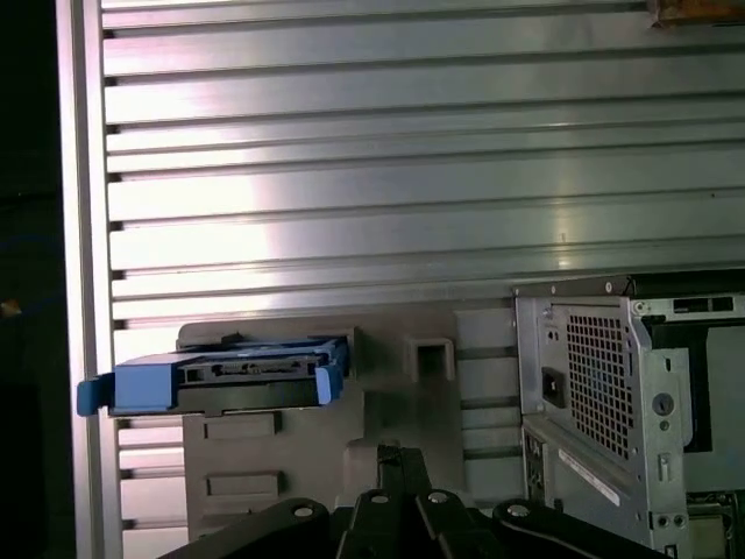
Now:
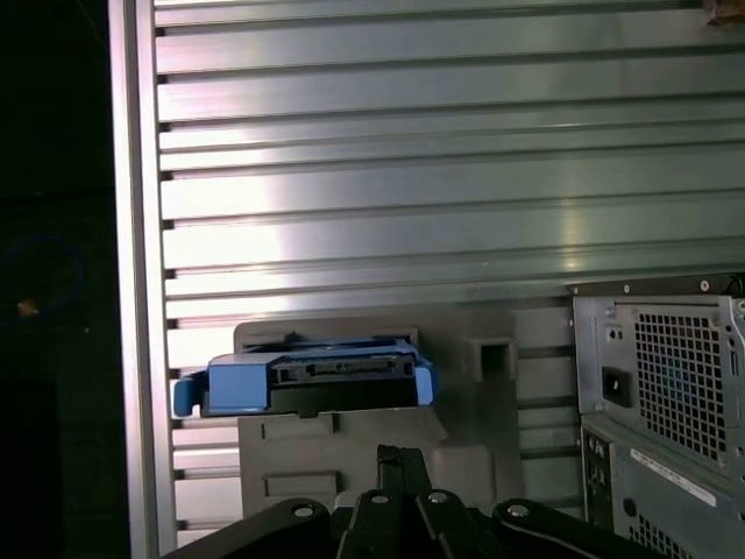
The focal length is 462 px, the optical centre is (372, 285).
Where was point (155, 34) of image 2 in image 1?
[102, 36]
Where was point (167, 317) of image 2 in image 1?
[114, 318]
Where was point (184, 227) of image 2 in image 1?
[133, 228]
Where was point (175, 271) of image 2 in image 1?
[123, 273]
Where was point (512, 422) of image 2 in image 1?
[453, 422]
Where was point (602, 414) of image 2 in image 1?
[543, 414]
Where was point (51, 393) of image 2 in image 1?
[34, 393]
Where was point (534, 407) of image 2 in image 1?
[480, 407]
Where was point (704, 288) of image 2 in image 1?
[608, 289]
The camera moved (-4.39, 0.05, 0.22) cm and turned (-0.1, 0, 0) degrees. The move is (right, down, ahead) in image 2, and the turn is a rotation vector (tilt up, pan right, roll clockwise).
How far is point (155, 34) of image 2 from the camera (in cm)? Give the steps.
Same point in image 1: (102, 36)
Lens distortion: small
Corrected for the turn = (102, 36) rotated by (0.1, 0, 0) degrees = (102, 35)
Parallax in x = 102 - 155 = -53 px
Pixels from centre = 102 - 372 = -270 px
Depth = (focal length · move right - pixels from centre · move ahead) / parallax = (462 · (-4.39) - (-270) · 0.22) / (-53) = (-2028.18 - (-59.4)) / (-53) = -1968.78 / (-53) = 37.1 cm
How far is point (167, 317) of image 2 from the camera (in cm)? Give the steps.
Same point in image 1: (114, 318)
Lens distortion: small
Corrected for the turn = (114, 318) rotated by (0.1, 0, 0) degrees = (114, 317)
Parallax in x = 114 - 167 = -53 px
Pixels from centre = 114 - 372 = -258 px
Depth = (focal length · move right - pixels from centre · move ahead) / parallax = (462 · (-4.39) - (-258) · 0.22) / (-53) = (-2028.18 - (-56.76)) / (-53) = -1971.42 / (-53) = 37.2 cm
